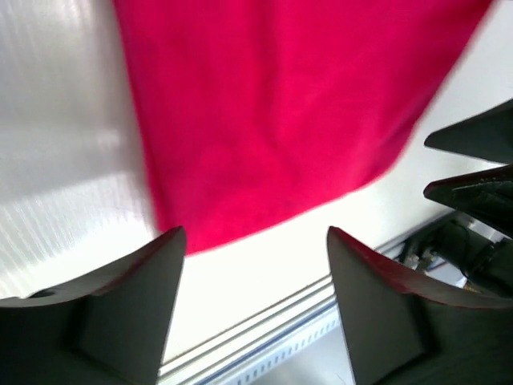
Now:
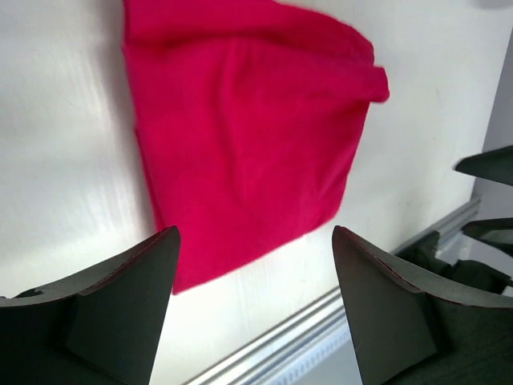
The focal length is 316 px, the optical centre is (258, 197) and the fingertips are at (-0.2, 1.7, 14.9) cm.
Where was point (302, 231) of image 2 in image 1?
[347, 189]
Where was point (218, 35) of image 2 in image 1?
out of view
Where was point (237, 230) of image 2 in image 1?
[267, 182]
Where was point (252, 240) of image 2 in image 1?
[284, 196]
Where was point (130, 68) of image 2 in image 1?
out of view
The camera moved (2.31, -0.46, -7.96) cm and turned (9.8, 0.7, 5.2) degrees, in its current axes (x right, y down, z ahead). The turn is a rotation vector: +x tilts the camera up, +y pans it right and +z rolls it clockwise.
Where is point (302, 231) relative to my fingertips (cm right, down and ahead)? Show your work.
In image 1: (347, 189)
Lens distortion: small
With the camera's turn undone = (347, 189) rotated by (-9.8, -0.7, -5.2) degrees = (345, 235)
Disparity in x = 345 − 302 = 43 px
Pixels from centre = 345 − 258 = 87 px
Depth = (focal length × move right − pixels from centre × move ahead) ÷ disparity = (316 × 2.31 − 87 × (-7.96)) ÷ 43 = (729.96 − (-692.52)) ÷ 43 = 1422.48 ÷ 43 = 33.1 cm
Right of the camera = (x − centre x) × depth ÷ focal length = (302 − 258) × 33.1 ÷ 316 = 4.6 cm
Down from the camera = (y − centre y) × depth ÷ focal length = (231 − 197) × 33.1 ÷ 316 = 3.6 cm
From the fingertips = (right, down, depth) − fingertips = (4.6, 3.6, 33.1) − (-0.2, 1.7, 14.9) = (4.8, 1.9, 18.2) cm
Would closing now pinch that exact spot? no
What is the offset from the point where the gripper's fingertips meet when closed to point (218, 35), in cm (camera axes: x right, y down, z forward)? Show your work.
In image 1: out of view, so can't triangulate
Depth by eye ≈ 20.8 cm
Right of the camera ≈ -2.7 cm
Down from the camera ≈ -10.8 cm
From the fingertips = (right, down, depth) − fingertips = (-2.7, -10.8, 20.8) − (-0.2, 1.7, 14.9) = (-2.5, -12.5, 5.9) cm
Would closing now pinch that exact spot? no
